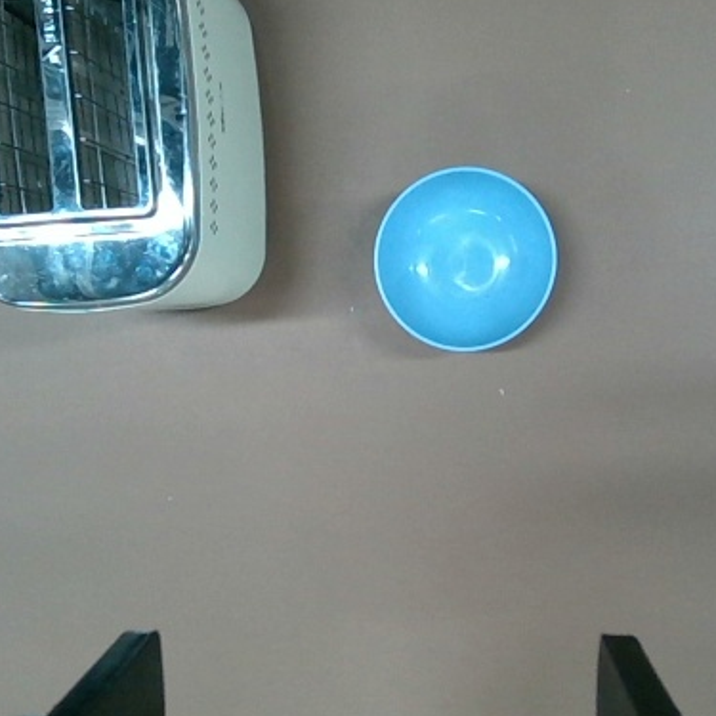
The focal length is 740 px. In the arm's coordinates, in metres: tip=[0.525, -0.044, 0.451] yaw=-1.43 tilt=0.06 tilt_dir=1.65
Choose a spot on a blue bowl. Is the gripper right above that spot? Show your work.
Blue bowl: pixel (464, 256)
Spot straight below the gripper: (444, 428)
Error right in the image ≈ 0.020 m
Error up in the image ≈ 0.138 m
Image right, in the arm's axes = (cos(yaw), sin(yaw)) = (cos(-1.43), sin(-1.43)) = (0.140, -0.990)
Image up, in the arm's axes = (-sin(yaw), cos(yaw)) = (0.990, 0.140)
Move = error right × image right + error up × image up = 0.020 × (0.140, -0.990) + 0.138 × (0.990, 0.140) = (0.139, 0.000) m
Target = tip + move = (0.525, -0.044) + (0.139, 0.000) = (0.664, -0.044) m
Distance to move = √(0.139² + 0.000²) = 0.139 m
Lined up (within 0.02 m)? 0.139 ≥ 0.02, so no
